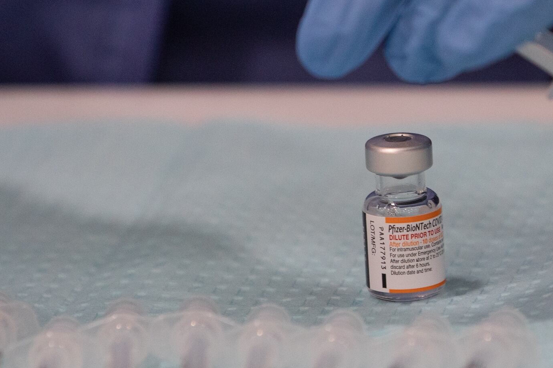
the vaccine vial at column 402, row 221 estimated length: 0.04 metres
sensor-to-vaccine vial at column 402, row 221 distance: 0.40 metres
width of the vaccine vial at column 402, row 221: 0.02 metres
